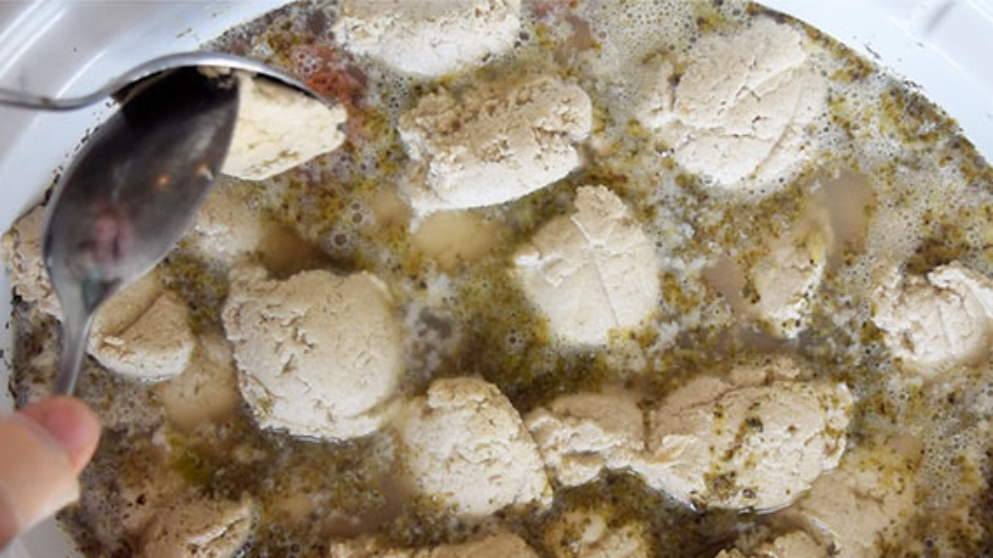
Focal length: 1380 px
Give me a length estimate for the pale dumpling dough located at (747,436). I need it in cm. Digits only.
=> 5.9
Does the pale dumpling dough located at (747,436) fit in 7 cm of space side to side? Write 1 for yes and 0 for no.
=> 1
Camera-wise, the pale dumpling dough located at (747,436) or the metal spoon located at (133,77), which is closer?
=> metal spoon
